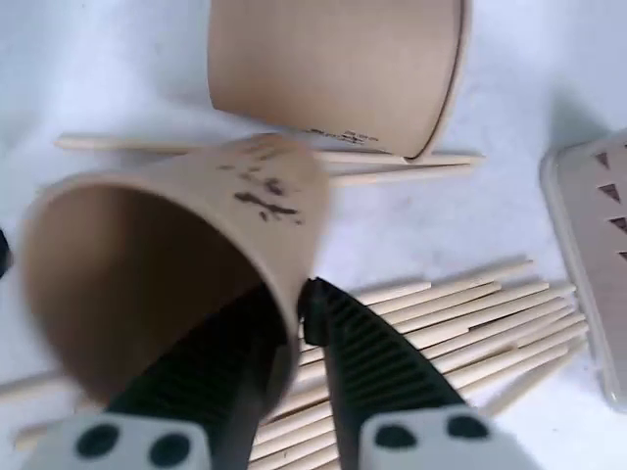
Query: Of the spot at pixel (337, 208) and the spot at pixel (231, 427), which is a longer way from the camera?
Result: The spot at pixel (337, 208).
Query: How far does the camera sit from the spot at pixel (248, 91)?
Result: About 15.4 centimetres.
Query: Compute the depth of the spot at pixel (27, 337) in camera coordinates.
Result: About 16.3 centimetres.
Query: Estimate the real-world distance between the spot at pixel (231, 427) and the spot at pixel (248, 91).
Result: About 11.2 centimetres.
Query: Which object lies further away from the lens, the spot at pixel (345, 105) or the spot at pixel (588, 47)?
Result: The spot at pixel (588, 47).
Query: how far the spot at pixel (39, 48) from the spot at pixel (337, 208)
Result: About 13.7 centimetres.
